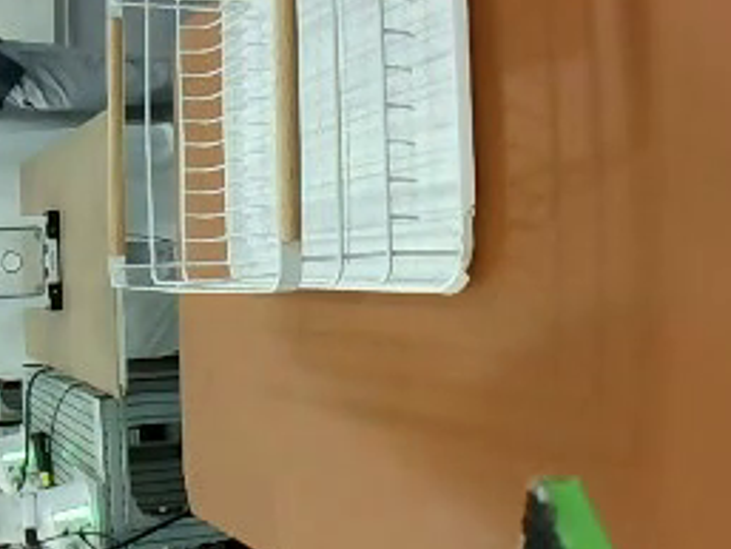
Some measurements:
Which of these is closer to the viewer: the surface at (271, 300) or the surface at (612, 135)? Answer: surface at (612, 135)
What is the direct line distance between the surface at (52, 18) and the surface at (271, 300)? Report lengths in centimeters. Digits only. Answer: 265
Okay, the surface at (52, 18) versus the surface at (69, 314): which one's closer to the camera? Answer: surface at (69, 314)
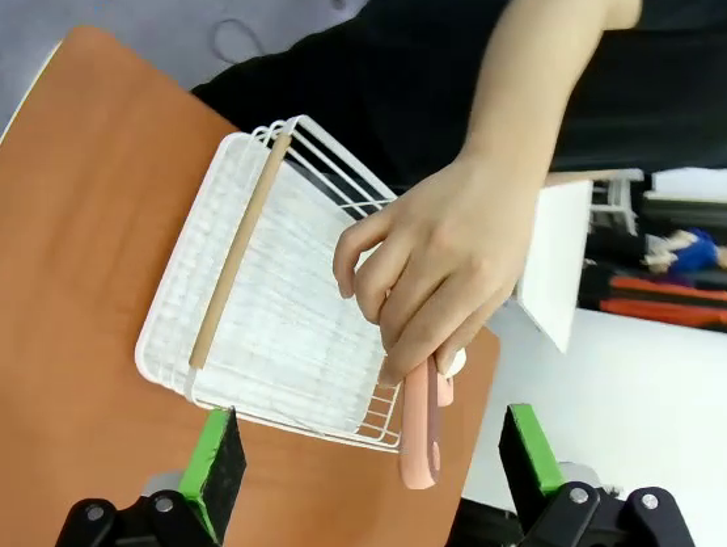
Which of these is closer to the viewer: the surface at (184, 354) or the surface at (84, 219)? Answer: surface at (84, 219)
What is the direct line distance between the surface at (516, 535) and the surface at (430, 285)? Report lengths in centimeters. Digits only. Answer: 189
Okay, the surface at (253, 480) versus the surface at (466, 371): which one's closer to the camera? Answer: surface at (253, 480)
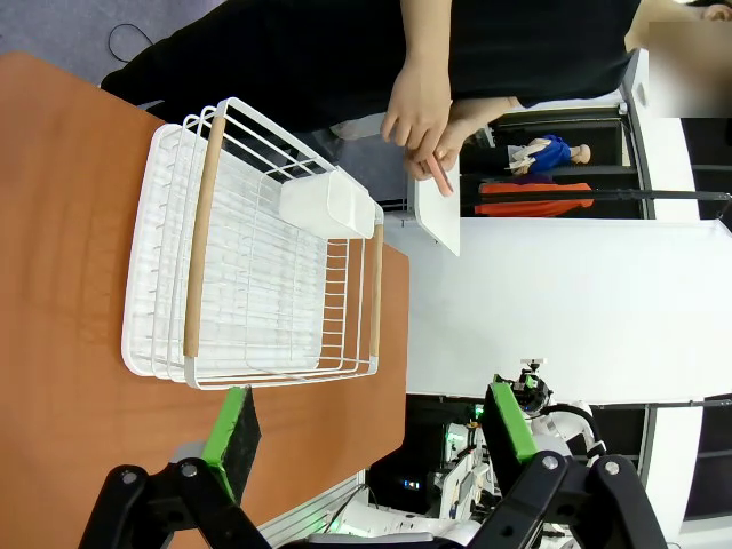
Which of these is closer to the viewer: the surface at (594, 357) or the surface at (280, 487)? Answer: surface at (280, 487)
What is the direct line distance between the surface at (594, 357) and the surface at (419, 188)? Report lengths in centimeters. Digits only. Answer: 110
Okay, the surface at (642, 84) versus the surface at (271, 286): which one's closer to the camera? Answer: surface at (271, 286)
